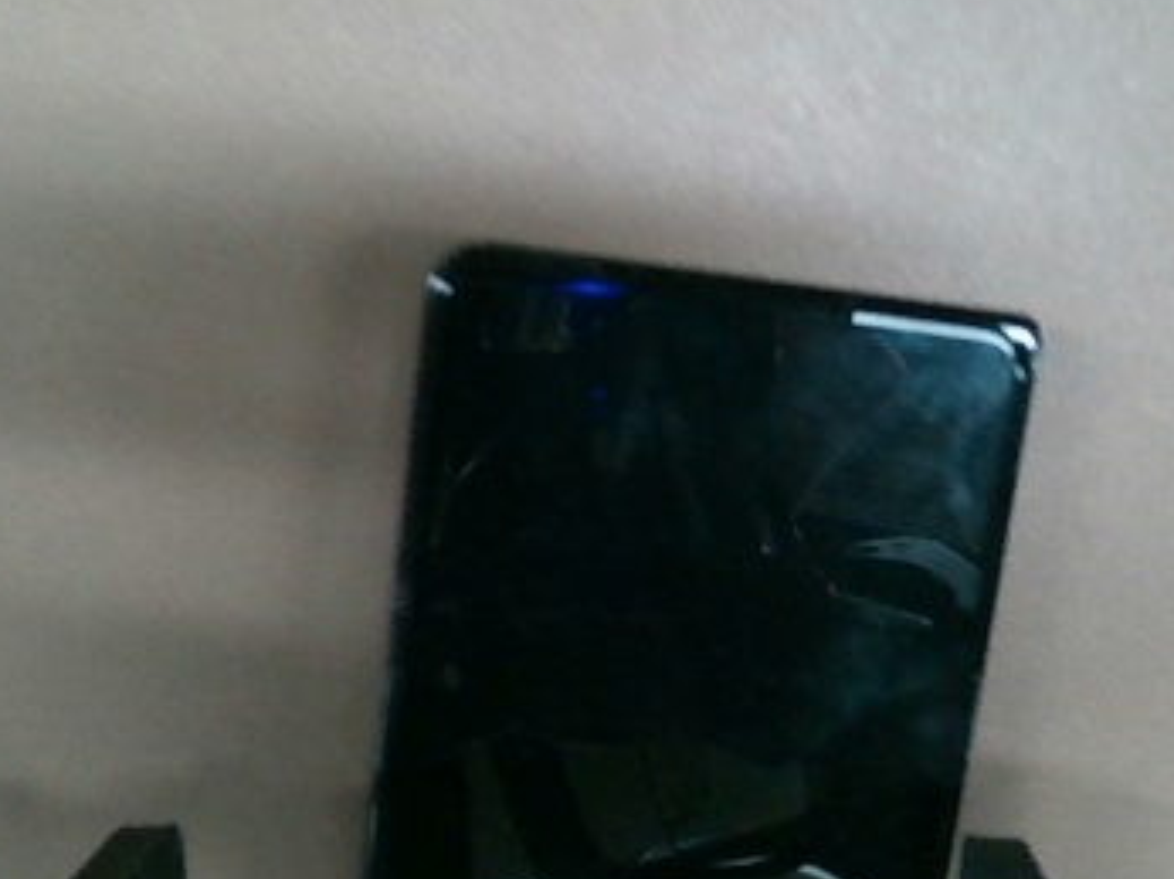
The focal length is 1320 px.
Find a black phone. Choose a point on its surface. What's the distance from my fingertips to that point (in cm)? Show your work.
Where the fingertips would meet: pixel (583, 863), depth ≈ 16.4 cm
Black phone: pixel (710, 500), depth ≈ 15.1 cm
Forward = object depth - fingertip depth = 15.1 - 16.4 = -1.3 cm
Right of the fingertips ≈ 1.5 cm
Down from the fingertips ≈ -4.7 cm
Distance = √(forward² + right² + down²) = √((-1.3)² + 1.5² + (-4.7)²) = 5.1 cm
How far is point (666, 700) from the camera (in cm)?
15.4
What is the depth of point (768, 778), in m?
0.16
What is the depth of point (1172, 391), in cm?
16.5
